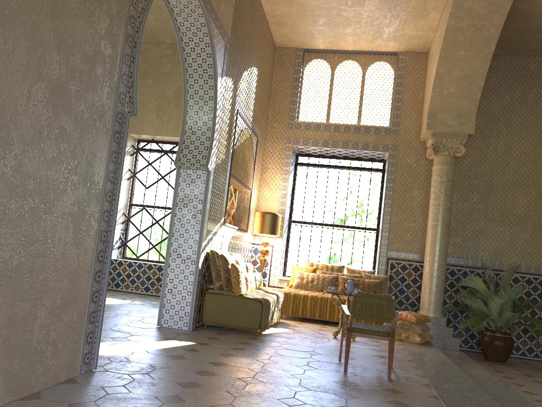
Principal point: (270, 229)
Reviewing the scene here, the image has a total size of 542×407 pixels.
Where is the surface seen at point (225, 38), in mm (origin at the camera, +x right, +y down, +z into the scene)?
(-901, -3792, 9327)

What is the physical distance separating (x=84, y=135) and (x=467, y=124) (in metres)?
10.3

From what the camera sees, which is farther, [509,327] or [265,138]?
[265,138]

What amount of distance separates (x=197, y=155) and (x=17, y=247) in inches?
209

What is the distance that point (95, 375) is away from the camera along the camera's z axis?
5.35 metres

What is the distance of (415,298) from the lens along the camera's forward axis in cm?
1312

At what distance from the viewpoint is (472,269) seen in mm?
12933

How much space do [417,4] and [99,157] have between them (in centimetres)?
929

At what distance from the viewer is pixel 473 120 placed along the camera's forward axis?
39.9 feet

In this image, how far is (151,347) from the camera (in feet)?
23.4

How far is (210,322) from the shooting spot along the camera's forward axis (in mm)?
9299

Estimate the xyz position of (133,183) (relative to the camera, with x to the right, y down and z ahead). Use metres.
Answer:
(-4.52, -1.52, 15.44)

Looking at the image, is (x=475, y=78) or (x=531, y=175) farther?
(x=531, y=175)

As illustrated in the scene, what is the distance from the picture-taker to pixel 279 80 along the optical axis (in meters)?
14.3

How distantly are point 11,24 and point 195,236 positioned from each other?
18.5ft

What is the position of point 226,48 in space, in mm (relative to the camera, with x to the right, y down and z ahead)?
(-892, -3654, 9460)

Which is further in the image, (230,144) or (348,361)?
(230,144)

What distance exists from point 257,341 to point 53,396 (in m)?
4.57

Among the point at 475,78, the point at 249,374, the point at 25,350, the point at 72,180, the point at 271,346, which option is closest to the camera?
the point at 25,350

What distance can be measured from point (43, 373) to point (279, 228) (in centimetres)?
886

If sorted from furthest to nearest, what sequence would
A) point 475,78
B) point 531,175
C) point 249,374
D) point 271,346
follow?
1. point 531,175
2. point 475,78
3. point 271,346
4. point 249,374

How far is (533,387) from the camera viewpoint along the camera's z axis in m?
9.17

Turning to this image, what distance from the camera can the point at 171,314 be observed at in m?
9.04
